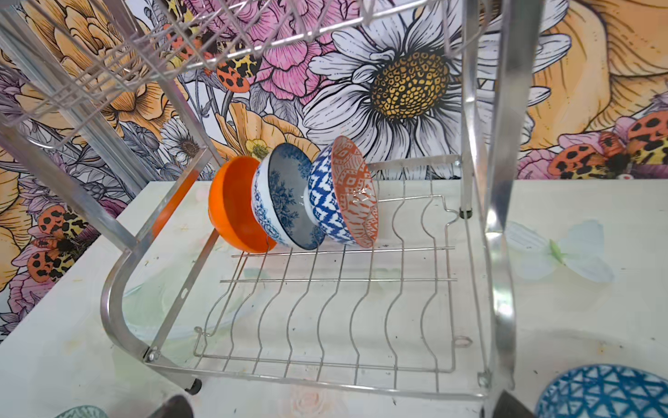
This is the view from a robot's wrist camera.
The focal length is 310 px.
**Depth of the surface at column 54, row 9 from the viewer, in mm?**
Estimated at 517 millimeters.

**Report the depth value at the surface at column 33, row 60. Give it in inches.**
The surface at column 33, row 60 sits about 22.5 inches away.

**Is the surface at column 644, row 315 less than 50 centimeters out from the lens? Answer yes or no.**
yes

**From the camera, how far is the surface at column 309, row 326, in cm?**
It's about 35.4 centimeters away.

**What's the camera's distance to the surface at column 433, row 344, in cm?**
I'd estimate 30.2 centimeters.

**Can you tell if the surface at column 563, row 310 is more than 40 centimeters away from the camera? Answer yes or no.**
no

